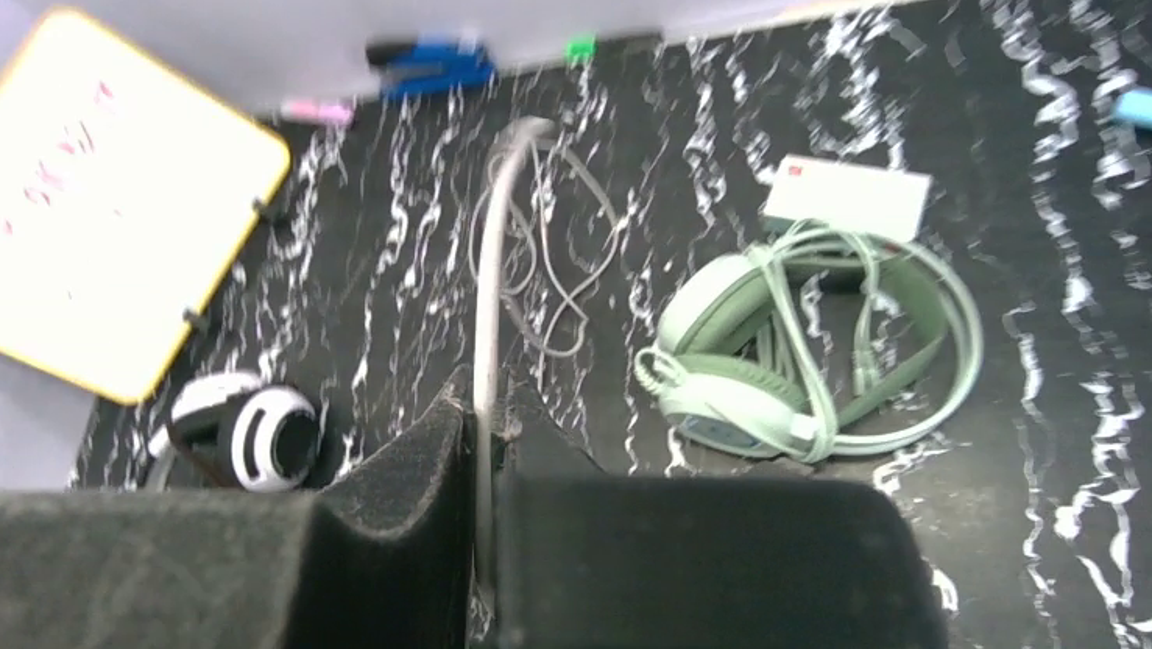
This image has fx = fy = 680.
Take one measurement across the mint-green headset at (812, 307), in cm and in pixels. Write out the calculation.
Real span ≈ 18.1 cm
Edges: (798, 460), (821, 224)
Span in the image = √((821 - 798)² + (460 - 224)²) = 237 px
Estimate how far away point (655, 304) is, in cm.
60.3
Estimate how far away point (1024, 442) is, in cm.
46.3
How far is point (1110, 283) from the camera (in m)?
0.479
